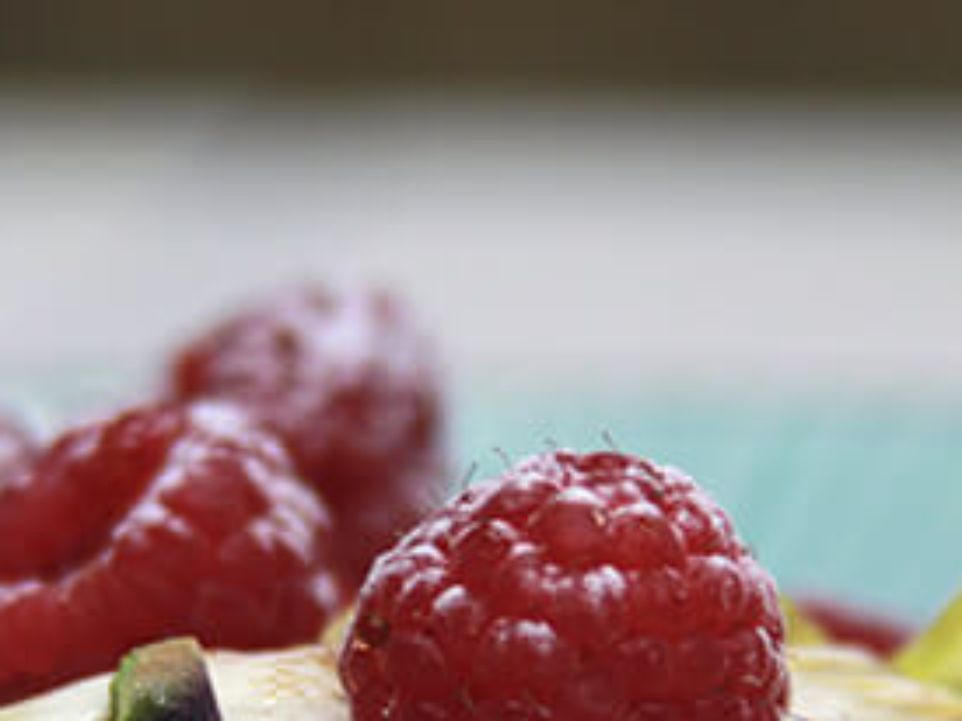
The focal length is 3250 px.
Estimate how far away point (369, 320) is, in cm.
23.0
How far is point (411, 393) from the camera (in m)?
0.228
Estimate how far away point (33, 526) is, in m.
0.184
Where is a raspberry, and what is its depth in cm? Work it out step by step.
Pixel: (568, 663)
Edges: (355, 719), (778, 610)
Size in the image = sqrt((778 - 355)**2 + (719 - 610)**2) = 437 px
Physical size ~ 2.1 cm
Depth = focal length * physical size / size in the image = 3250 * 2.1 / 437 = 15.6 cm
